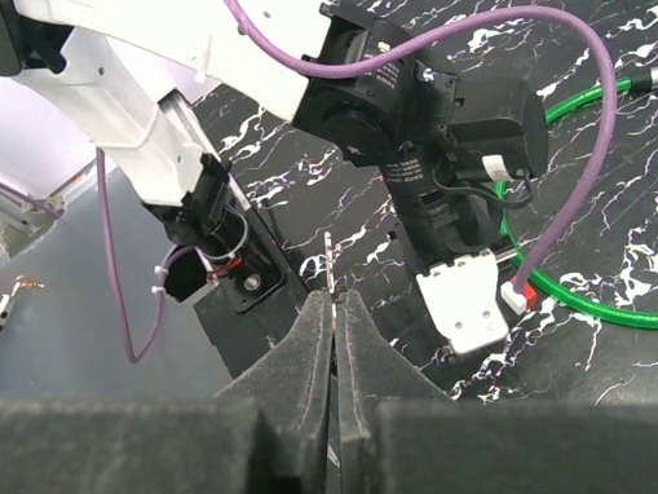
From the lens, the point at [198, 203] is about 22.0 in away.
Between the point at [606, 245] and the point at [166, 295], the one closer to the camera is the point at [606, 245].
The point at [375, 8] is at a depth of 31.2 in.
